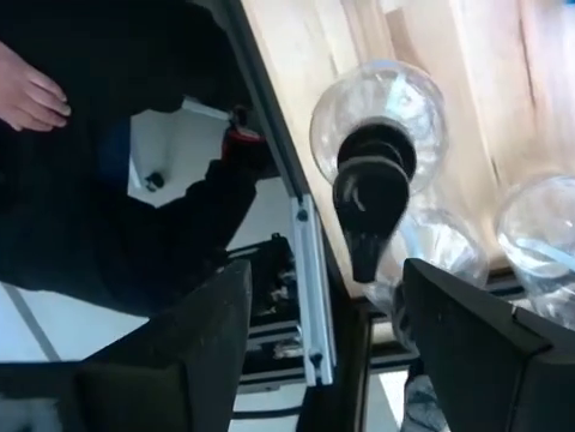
Tell me the distance from the viewpoint to the black frame rail at 267,111. Answer: 325 millimetres
Please give the horizontal and the vertical move that line up the jaws with the black frame rail at 267,111. Answer: left 38 millimetres, then up 22 millimetres
